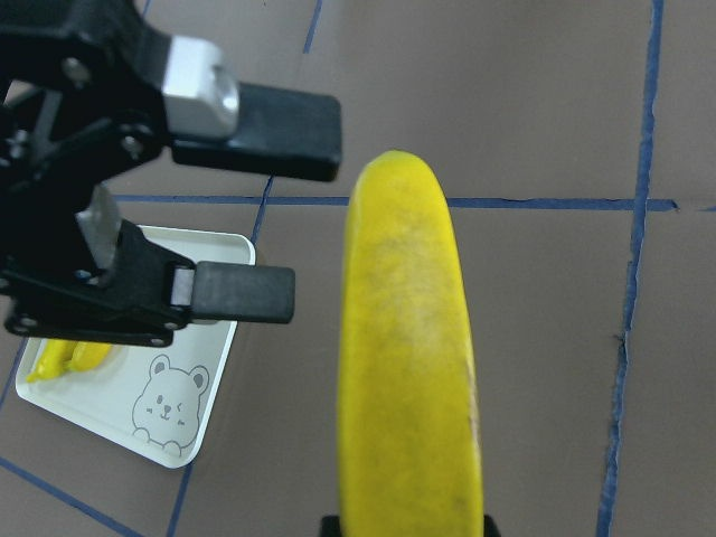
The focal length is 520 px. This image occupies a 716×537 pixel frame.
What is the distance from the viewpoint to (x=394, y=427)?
0.12 metres

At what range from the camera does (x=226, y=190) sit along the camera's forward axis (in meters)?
0.66

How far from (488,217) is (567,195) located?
2.75 inches

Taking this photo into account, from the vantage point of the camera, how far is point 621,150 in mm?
436

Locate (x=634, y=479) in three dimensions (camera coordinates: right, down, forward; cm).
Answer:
(19.3, 14.9, 36.2)

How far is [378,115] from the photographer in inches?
22.71

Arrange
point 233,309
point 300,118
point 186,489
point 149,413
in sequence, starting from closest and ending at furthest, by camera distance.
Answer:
point 300,118 < point 233,309 < point 186,489 < point 149,413

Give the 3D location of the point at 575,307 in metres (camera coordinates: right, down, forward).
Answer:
(0.174, 0.032, 0.415)

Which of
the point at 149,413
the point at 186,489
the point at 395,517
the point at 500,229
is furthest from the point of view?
the point at 149,413

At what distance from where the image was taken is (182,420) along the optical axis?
57.7 cm

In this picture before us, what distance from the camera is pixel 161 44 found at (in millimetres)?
150

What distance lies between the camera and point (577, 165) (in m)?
0.45

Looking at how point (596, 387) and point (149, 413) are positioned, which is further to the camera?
point (149, 413)

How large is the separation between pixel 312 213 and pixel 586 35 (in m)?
0.32

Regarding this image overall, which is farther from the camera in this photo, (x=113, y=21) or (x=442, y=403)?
(x=113, y=21)

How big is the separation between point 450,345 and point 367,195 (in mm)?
51

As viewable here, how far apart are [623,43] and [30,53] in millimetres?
483

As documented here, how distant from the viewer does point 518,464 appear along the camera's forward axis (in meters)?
0.40

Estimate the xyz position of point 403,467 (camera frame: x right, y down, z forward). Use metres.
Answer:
(0.010, 0.044, 0.114)

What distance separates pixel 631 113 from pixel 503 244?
0.503 feet

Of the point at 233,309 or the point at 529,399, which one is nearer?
the point at 233,309

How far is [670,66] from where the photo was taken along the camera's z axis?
1.432 feet

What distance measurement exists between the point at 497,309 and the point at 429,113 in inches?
8.89
